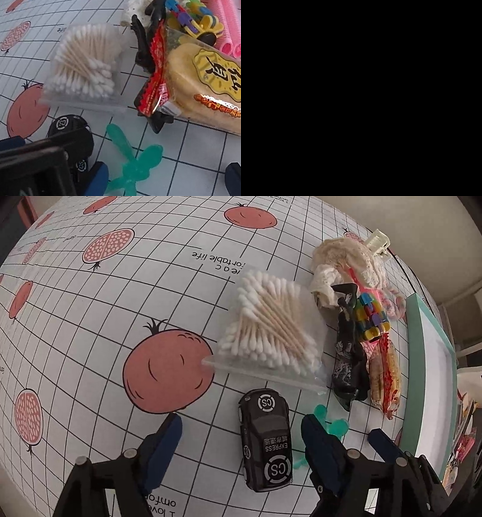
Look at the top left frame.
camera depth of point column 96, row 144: 146 mm
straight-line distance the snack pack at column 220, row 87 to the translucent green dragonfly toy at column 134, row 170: 80 mm
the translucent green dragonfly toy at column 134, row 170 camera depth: 124 mm
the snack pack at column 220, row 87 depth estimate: 86 mm
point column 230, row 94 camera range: 86 mm
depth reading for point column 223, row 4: 145 mm
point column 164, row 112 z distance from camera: 96 mm
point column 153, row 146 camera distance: 128 mm
